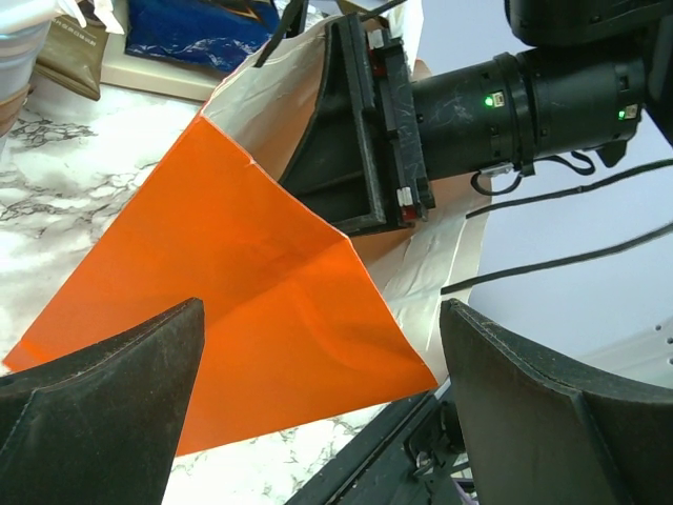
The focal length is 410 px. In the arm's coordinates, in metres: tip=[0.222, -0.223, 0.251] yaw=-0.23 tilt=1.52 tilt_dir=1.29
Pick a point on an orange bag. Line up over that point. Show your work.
Orange bag: pixel (267, 312)
Going straight down, the gripper lands at: (101, 426)
Gap right in the image ≈ -0.007 m (measured parallel to the ground, though from here the point appears right of the landing spot)
Gap up in the image ≈ 0.005 m
Image right, in the arm's axes = (cos(yaw), sin(yaw)) = (cos(-0.23), sin(-0.23)) = (0.974, -0.228)
Image up, in the arm's axes = (-sin(yaw), cos(yaw)) = (0.228, 0.974)
Move = gap right × image right + gap up × image up = -0.007 × (0.974, -0.228) + 0.005 × (0.228, 0.974) = (-0.006, 0.006) m
New position = tip + move = (0.222, -0.223) + (-0.006, 0.006) = (0.216, -0.217) m
Distance to move = √((-0.006)² + 0.006²) = 0.008 m
Lined up before the move (within 0.02 m)? 0.008 < 0.02, so yes
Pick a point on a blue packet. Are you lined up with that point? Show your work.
Blue packet: pixel (213, 34)
Going straight down, the gripper lands at: (101, 426)
Gap right in the image ≈ -0.036 m (measured parallel to the ground, though from here the point appears right of the landing spot)
Gap up in the image ≈ 0.385 m
Image right, in the arm's axes = (cos(yaw), sin(yaw)) = (cos(-0.23), sin(-0.23)) = (0.974, -0.228)
Image up, in the arm's axes = (-sin(yaw), cos(yaw)) = (0.228, 0.974)
Move = gap right × image right + gap up × image up = -0.036 × (0.974, -0.228) + 0.385 × (0.228, 0.974) = (0.053, 0.383) m
New position = tip + move = (0.222, -0.223) + (0.053, 0.383) = (0.275, 0.160) m
Distance to move = √(0.053² + 0.383²) = 0.387 m
Lined up (within 0.02 m)? 0.387 ≥ 0.02, so no
